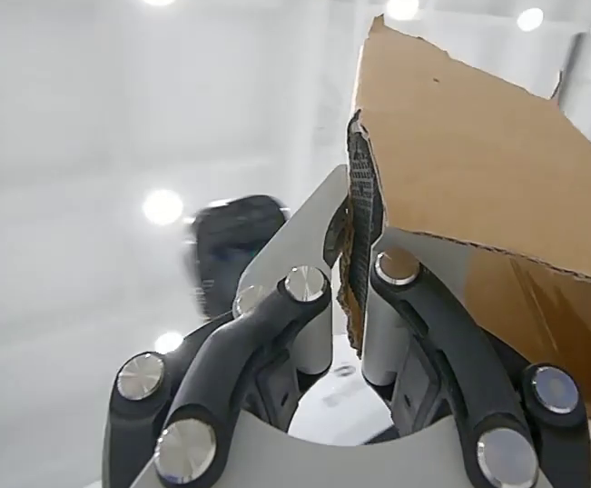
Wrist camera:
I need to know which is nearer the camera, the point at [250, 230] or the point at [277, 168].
point at [250, 230]
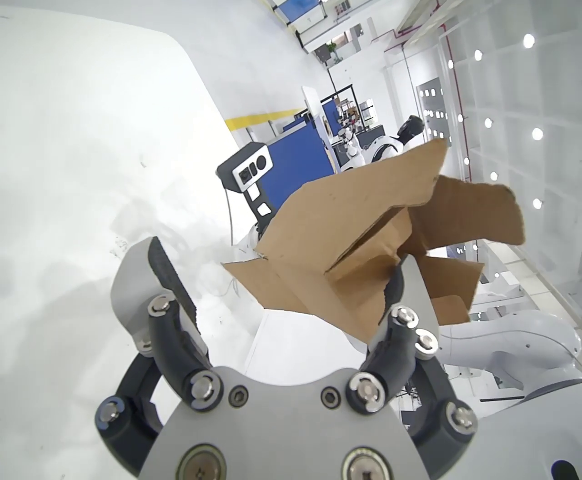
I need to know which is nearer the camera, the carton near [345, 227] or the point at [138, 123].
carton near [345, 227]
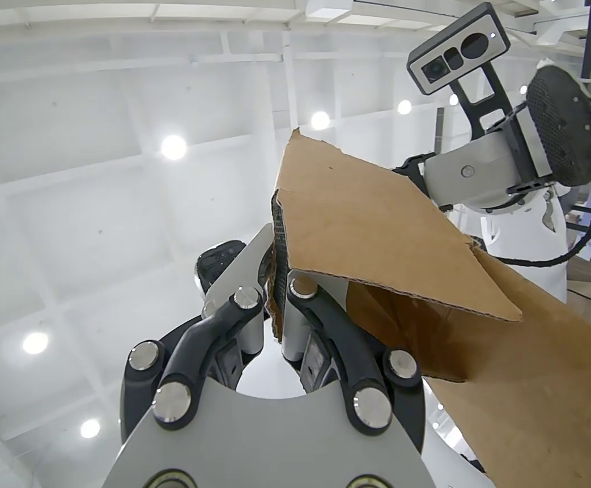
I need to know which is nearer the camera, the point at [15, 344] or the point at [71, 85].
point at [71, 85]
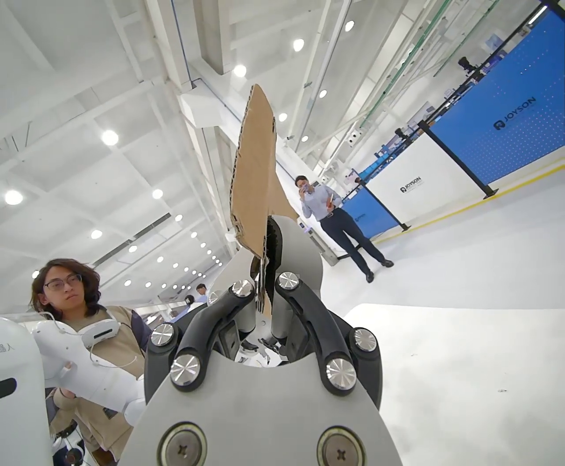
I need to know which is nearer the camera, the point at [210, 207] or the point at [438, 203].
point at [438, 203]
